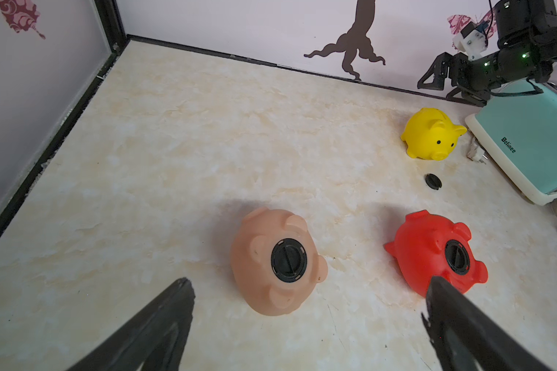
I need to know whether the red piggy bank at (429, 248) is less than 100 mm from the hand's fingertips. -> Nope
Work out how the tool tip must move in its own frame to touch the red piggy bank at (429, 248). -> Right 171 mm; down 174 mm; forward 185 mm
